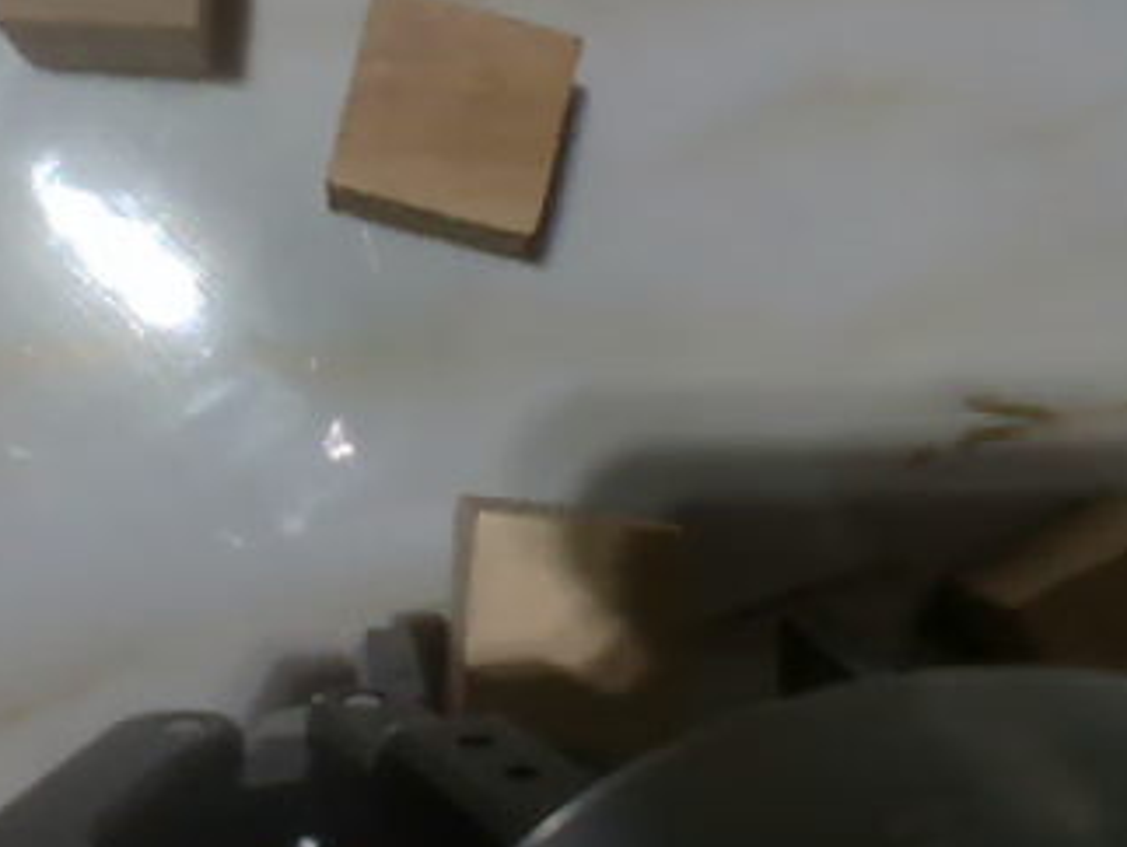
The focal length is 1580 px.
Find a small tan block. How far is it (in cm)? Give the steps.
Position in the image: (456, 113)
Edges: (351, 95), (562, 148)
Apparent span = sqrt((562 - 351)^2 + (148 - 95)^2) = 218 px
Real span: about 3.0 cm
Depth = focal length * real span / apparent span = 1580 * 3.0 / 218 = 21.7 cm
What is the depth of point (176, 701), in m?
0.24
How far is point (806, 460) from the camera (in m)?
0.24
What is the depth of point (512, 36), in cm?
21.8
